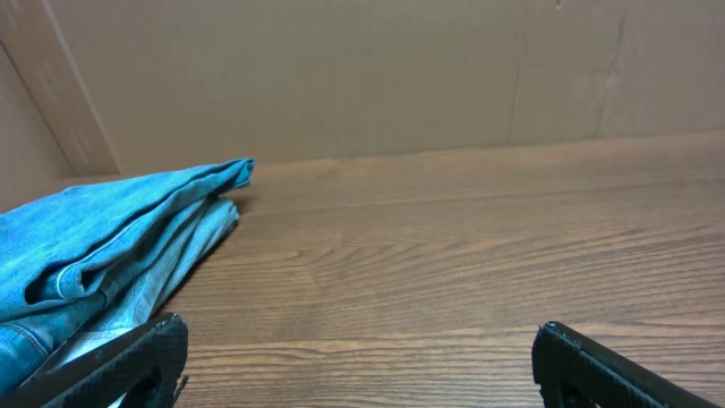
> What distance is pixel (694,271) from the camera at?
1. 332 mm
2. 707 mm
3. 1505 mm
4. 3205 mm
1
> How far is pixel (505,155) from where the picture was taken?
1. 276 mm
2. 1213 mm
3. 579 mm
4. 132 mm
3
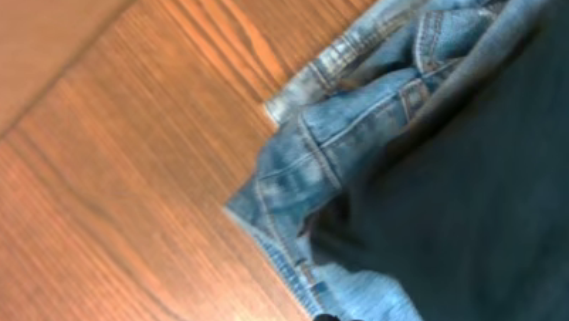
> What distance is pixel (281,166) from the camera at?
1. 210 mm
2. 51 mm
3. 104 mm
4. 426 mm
1
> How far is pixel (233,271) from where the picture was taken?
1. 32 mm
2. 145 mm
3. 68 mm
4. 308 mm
4
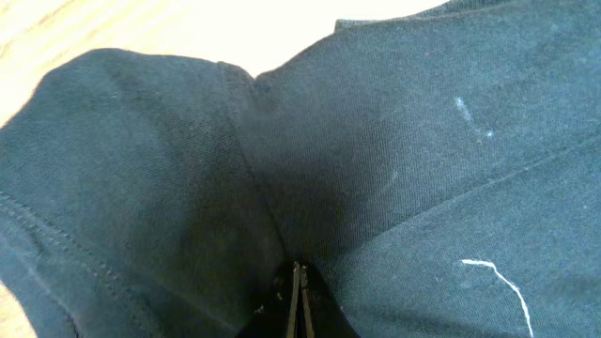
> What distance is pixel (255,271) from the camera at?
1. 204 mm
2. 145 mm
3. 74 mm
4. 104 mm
4
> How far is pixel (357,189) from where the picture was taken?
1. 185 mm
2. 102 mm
2
